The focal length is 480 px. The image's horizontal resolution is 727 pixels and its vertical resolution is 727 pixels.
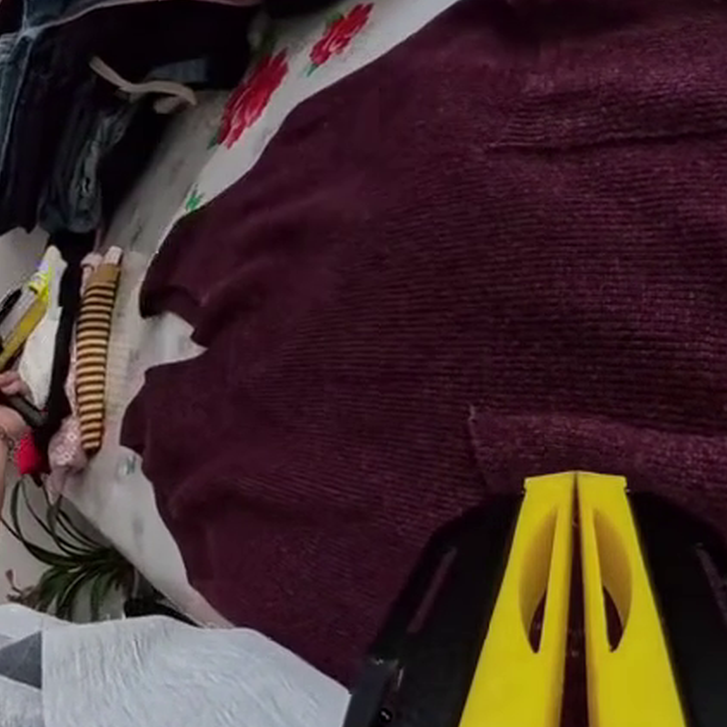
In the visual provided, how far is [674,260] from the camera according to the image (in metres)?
0.189

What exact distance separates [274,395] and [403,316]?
0.451 feet

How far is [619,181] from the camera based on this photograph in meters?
0.219

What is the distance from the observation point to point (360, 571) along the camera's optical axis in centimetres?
28.4

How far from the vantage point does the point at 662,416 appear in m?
0.180

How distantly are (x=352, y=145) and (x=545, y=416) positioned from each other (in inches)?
11.22

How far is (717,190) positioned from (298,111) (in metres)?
0.429

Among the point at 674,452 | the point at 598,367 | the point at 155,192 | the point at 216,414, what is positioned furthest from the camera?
the point at 155,192

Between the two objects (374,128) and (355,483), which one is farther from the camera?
(374,128)

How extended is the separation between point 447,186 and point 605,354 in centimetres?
15.4

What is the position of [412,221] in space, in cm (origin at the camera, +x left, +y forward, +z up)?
(-2.7, 31.5, 9.1)

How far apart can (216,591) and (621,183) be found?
0.444 meters

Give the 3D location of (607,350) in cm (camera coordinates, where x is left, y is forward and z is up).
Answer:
(-10.8, 20.3, 1.0)

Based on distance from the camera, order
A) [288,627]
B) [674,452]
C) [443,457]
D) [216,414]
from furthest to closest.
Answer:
[216,414], [288,627], [443,457], [674,452]

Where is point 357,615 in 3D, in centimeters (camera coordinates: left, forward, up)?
(1.1, 27.9, -15.2)

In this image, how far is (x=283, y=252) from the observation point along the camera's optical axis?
427 millimetres

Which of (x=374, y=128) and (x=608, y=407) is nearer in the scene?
(x=608, y=407)

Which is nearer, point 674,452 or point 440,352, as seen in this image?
point 674,452

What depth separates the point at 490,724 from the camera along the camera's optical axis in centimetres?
5.4

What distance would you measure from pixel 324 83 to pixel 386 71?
0.559 feet

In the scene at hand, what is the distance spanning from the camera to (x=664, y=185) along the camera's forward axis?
0.200 metres

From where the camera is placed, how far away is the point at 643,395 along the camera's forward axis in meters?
0.187

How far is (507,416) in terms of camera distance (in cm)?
23.2
